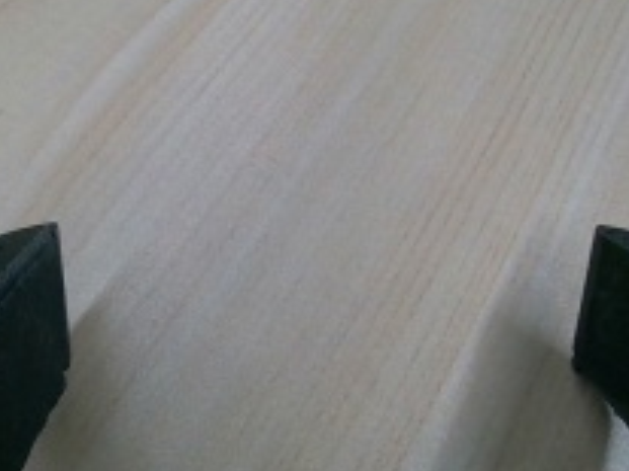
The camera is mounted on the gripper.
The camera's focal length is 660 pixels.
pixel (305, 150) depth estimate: 12.3 cm
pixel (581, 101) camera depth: 13.2 cm
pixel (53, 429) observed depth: 9.7 cm
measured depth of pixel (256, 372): 10.3 cm
